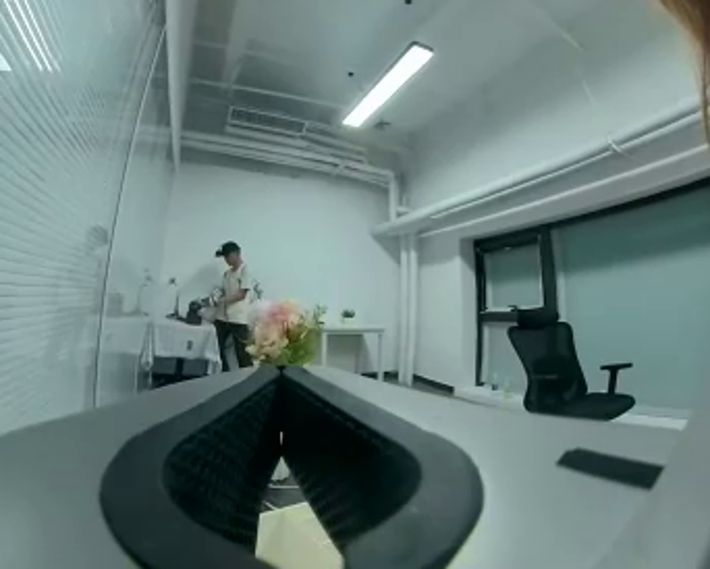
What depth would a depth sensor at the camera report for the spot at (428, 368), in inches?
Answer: ~162.3 inches.
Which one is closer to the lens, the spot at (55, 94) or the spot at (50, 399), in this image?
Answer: The spot at (55, 94).
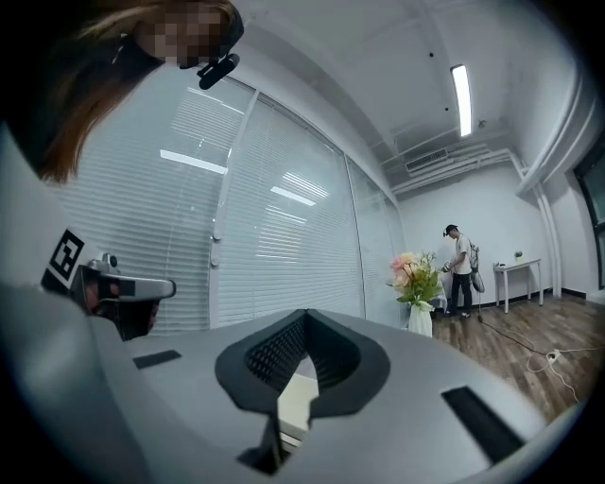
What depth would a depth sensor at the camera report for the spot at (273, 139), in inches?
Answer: ~31.8 inches.
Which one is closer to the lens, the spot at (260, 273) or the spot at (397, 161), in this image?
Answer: The spot at (260, 273).
